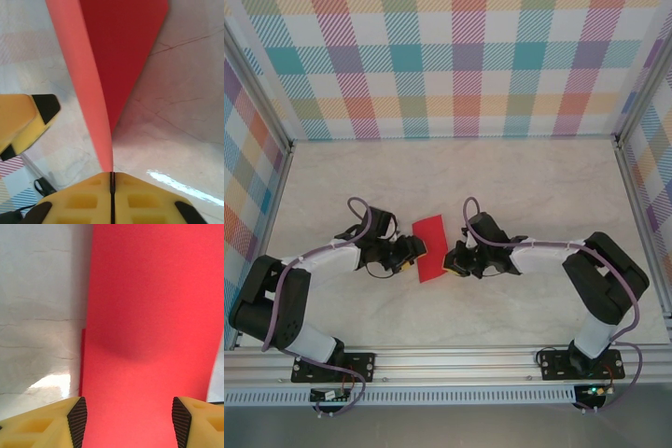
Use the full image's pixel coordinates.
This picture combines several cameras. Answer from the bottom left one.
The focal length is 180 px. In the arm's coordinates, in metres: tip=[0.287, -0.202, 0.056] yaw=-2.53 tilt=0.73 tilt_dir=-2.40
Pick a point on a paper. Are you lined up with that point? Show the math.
Paper: at (158, 317)
Going straight down, the gripper lands at: (98, 382)
Error right in the picture ≈ 0.040 m
Error up in the picture ≈ 0.036 m
Picture right, in the arm's axes = (cos(yaw), sin(yaw)) = (cos(-2.53), sin(-2.53)) = (-0.819, -0.574)
Picture up, in the arm's axes = (-sin(yaw), cos(yaw)) = (0.574, -0.819)
Move = error right × picture right + error up × picture up = 0.040 × (-0.819, -0.574) + 0.036 × (0.574, -0.819) = (-0.012, -0.052) m
Target = tip + move = (0.287, -0.202) + (-0.012, -0.052) = (0.275, -0.254) m
Distance to move = √((-0.012)² + (-0.052)²) = 0.053 m
Lined up (within 0.02 m)? 0.053 ≥ 0.02, so no
